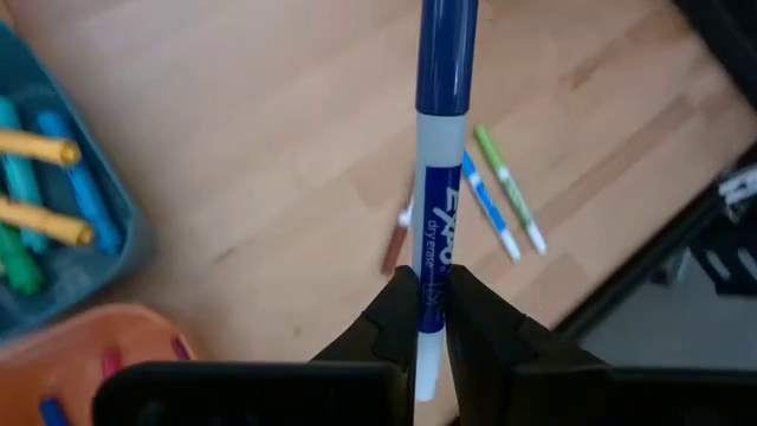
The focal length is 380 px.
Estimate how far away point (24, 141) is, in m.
0.274
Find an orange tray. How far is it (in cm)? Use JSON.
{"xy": [51, 366], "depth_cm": 28.0}
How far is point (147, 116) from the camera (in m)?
0.329
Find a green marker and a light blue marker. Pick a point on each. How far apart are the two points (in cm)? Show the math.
Green marker: at (498, 165), depth ≈ 36.8 cm
Light blue marker: at (498, 223), depth ≈ 36.1 cm
Gap across the image ≈ 5.6 cm
Depth gap = 36.8 - 36.1 = 0.7 cm
Distance = sqrt(gap across the image^2 + depth gap^2) = sqrt(5.6^2 + 0.7^2) = 5.6 cm
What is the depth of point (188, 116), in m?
0.335
